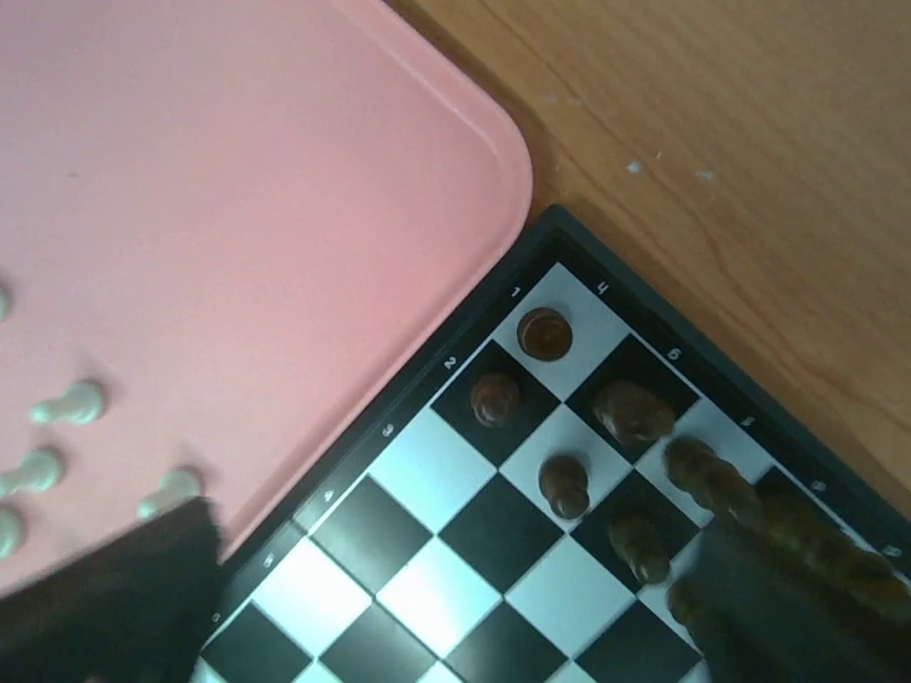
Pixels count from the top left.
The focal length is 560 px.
In the left-right direction, the board at (416,561) is displaced from the claw by 0.016 meters to the left.
Right now, the dark pawn at (561,477) is 0.084 meters from the gripper tips.
In the wrist view, the vertical jog that puts the tool tip in line with the pink plastic tray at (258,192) is 0.033 meters up.
Along where the gripper points, the separation between its tips and the board at (416,561) is 0.068 meters.
The TCP must translate sideways to align with the pink plastic tray, by 0.075 meters to the left.
